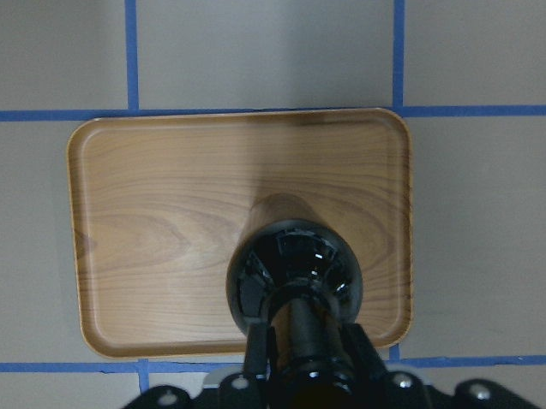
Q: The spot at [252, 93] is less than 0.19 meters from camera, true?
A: No.
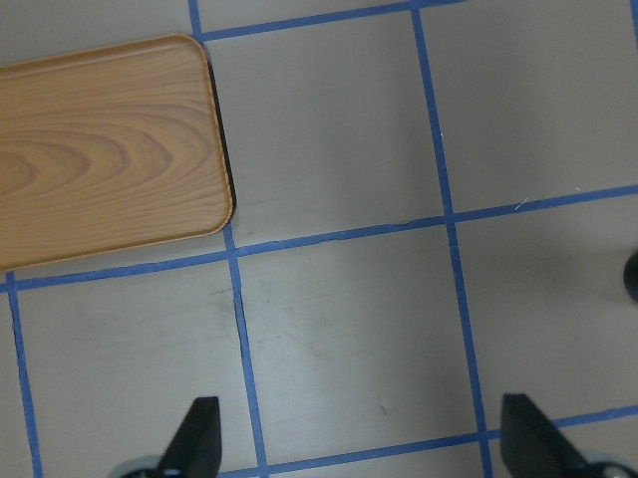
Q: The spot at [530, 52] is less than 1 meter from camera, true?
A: Yes.
